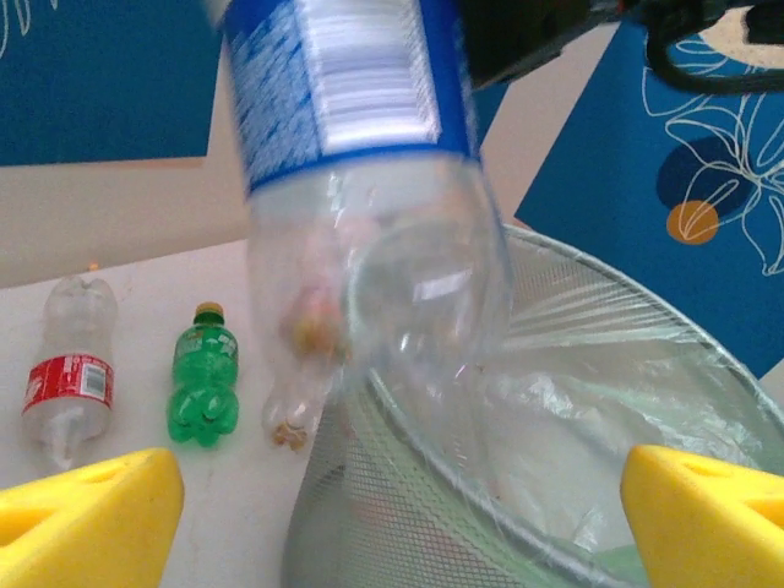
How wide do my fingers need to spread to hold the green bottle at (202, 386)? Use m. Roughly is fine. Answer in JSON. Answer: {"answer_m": 0.06}
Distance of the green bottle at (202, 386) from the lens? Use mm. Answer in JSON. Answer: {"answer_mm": 426}
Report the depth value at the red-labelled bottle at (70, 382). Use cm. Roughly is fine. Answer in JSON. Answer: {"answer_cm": 38}
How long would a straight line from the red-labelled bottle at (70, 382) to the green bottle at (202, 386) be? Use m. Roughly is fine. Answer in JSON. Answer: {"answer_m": 0.10}
